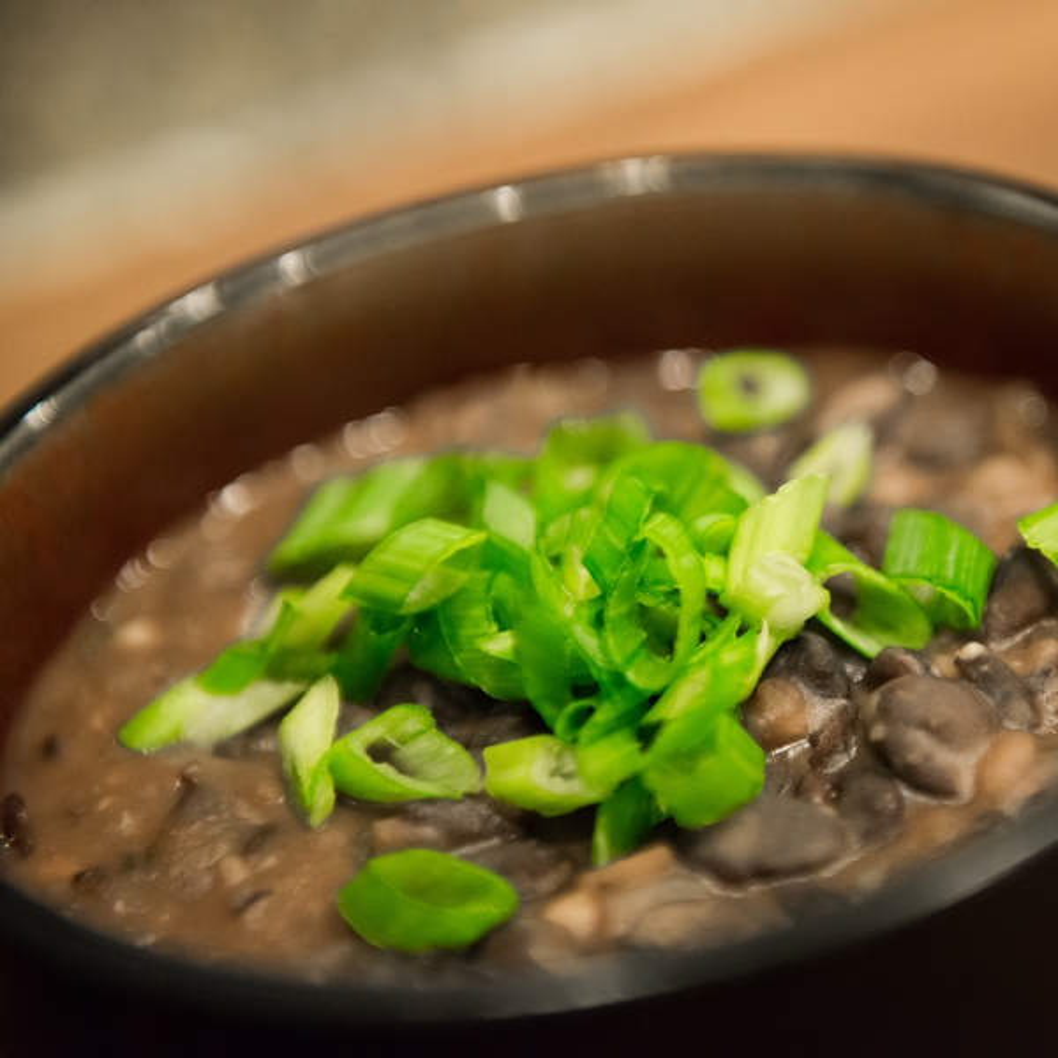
Q1. Tell me how long the black bean at 767,840 is, end to end. Answer in cm. Return JSON.
A1. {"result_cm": 1.3}

Q2. How long would the scallion garnish at 425,901 be if I held it up to a ruler, in cm? Return JSON.
A2. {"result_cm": 1.4}

Q3. Please work out how wide the scallion garnish at 425,901 is. Answer in cm. Return JSON.
A3. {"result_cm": 0.8}

Q4. How far does the black bean at 767,840 lie from the point of view of this shot, in cm? Return JSON.
A4. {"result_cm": 15.7}

